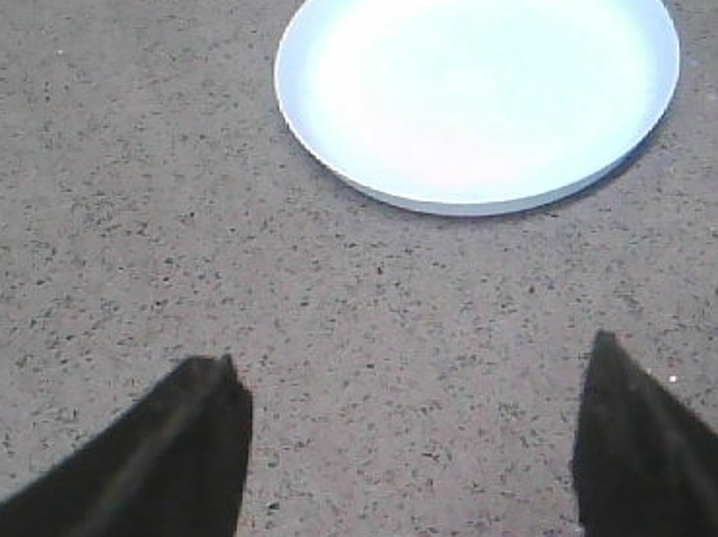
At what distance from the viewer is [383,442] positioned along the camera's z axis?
342 millimetres

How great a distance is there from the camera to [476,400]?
0.347 m

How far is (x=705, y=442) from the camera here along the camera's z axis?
0.094m

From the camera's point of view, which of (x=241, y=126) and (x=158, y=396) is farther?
(x=241, y=126)

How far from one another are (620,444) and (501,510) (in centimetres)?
22.4

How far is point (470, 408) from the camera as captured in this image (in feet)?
1.133

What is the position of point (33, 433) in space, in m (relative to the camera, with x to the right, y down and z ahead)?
(-0.120, 0.060, 0.366)

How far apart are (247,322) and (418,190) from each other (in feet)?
0.294

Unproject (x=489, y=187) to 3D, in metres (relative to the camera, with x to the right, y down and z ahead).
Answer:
(0.055, -0.034, 0.397)

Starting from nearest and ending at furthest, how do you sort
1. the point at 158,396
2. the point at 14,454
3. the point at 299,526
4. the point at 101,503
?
the point at 101,503, the point at 158,396, the point at 299,526, the point at 14,454

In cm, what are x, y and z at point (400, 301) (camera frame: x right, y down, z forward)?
(1.7, 1.3, 37.6)

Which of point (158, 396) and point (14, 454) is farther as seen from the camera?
point (14, 454)

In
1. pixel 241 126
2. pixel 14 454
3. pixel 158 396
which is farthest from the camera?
pixel 241 126

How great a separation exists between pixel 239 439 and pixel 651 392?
0.165 feet

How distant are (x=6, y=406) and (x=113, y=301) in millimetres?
55

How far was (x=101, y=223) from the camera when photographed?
1.387 feet

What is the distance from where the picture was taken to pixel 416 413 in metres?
0.347

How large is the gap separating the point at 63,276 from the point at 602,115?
241mm

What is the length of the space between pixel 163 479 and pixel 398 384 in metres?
0.263

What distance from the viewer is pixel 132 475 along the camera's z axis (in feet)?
0.295

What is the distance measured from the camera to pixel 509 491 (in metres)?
0.325

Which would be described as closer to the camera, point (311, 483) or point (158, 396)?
point (158, 396)

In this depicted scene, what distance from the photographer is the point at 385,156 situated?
0.417 meters
